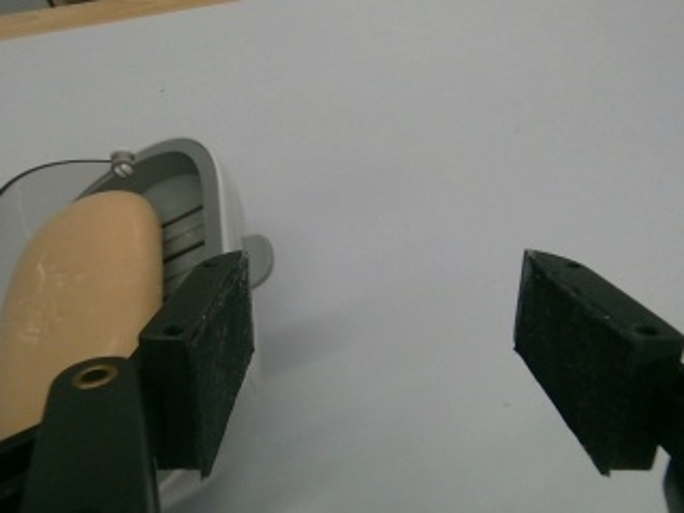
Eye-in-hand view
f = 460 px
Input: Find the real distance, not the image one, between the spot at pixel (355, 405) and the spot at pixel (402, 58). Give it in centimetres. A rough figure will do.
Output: 23 cm
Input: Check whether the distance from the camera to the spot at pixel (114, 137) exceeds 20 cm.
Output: yep
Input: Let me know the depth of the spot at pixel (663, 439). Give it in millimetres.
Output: 69 mm
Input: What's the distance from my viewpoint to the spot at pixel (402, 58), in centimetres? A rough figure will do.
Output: 31 cm
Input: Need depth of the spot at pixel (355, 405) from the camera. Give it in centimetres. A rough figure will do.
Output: 18 cm
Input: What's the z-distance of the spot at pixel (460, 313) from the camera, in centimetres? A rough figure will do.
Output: 20 cm
